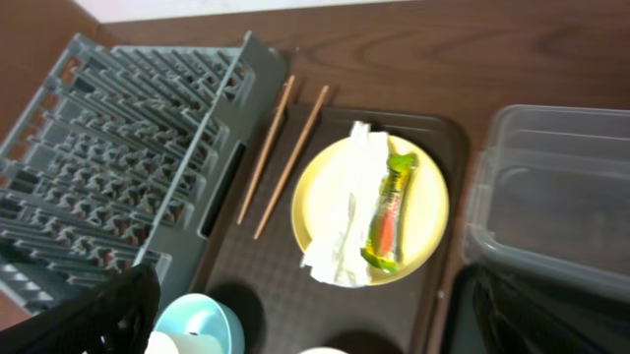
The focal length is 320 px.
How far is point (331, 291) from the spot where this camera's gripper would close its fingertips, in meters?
0.296

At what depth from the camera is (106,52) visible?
2.179 feet

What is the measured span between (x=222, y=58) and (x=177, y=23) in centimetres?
32.5

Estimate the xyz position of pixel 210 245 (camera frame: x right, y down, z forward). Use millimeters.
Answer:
(-143, 98, 449)

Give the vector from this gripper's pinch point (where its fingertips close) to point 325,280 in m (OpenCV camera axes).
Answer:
(0.015, 0.081, 0.257)

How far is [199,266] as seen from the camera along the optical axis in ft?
1.451

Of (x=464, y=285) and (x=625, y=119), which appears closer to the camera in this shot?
(x=625, y=119)

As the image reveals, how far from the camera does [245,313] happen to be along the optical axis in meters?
0.401

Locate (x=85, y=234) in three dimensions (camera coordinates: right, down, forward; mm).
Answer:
(-389, 101, 543)

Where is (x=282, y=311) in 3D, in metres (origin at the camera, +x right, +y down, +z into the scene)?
(-0.036, 0.164, 0.385)

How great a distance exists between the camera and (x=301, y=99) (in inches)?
19.75

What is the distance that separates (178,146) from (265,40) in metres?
0.247

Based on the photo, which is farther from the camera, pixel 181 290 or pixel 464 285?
pixel 181 290

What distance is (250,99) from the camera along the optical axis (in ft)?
1.573

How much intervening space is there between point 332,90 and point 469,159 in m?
0.221

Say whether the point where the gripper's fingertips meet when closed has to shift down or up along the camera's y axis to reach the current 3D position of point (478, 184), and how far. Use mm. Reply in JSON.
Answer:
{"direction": "up", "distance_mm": 25}

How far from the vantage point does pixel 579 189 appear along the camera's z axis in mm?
315

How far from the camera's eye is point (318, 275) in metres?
0.351

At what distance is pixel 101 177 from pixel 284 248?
411mm

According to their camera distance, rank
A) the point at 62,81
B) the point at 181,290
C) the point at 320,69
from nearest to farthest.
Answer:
the point at 181,290 → the point at 320,69 → the point at 62,81

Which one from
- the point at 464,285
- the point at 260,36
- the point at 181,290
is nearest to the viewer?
the point at 464,285

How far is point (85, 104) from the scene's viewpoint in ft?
2.217

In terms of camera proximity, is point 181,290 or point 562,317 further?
point 181,290

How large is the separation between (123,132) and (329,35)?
43.1cm

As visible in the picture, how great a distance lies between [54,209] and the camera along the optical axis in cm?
59.6

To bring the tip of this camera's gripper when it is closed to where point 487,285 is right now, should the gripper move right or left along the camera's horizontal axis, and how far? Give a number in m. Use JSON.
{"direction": "right", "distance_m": 0.049}

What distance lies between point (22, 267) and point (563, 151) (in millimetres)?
770
